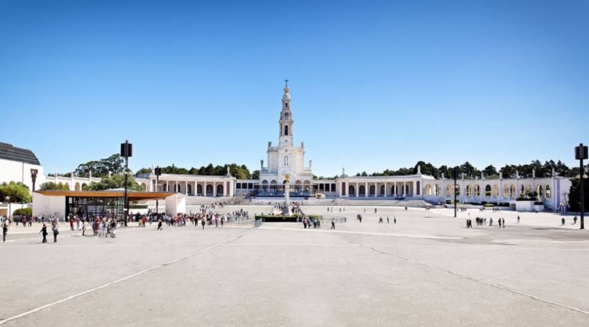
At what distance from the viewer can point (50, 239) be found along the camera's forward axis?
29.2 metres

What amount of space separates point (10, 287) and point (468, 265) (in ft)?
55.2

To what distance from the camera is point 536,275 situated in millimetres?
16984

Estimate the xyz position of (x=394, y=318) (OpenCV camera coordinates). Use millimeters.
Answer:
(2321, 3591, 10492)

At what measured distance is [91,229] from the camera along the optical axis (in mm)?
38094

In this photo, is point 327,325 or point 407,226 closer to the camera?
point 327,325

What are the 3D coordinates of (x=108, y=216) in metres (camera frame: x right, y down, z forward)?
(-19.76, 5.59, 48.19)

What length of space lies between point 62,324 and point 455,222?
49.7 m

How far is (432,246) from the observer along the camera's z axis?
27406 millimetres

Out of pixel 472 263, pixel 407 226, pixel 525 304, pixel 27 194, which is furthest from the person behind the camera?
pixel 27 194

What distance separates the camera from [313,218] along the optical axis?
49.0m

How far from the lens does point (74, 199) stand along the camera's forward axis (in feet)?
164

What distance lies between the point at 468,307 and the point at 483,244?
18.1m

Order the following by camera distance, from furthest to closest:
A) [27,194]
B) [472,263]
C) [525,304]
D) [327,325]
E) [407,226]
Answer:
1. [27,194]
2. [407,226]
3. [472,263]
4. [525,304]
5. [327,325]

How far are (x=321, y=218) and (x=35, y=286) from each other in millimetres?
38587

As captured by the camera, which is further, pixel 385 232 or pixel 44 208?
pixel 44 208

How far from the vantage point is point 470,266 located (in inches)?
747

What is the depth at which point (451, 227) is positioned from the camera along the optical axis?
1732 inches

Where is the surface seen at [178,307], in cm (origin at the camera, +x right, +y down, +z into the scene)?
(-291, 361, 1138)

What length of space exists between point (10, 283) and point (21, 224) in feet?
114

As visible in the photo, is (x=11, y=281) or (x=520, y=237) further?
(x=520, y=237)

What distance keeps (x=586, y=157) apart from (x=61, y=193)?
53351mm

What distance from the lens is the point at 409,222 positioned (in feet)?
172
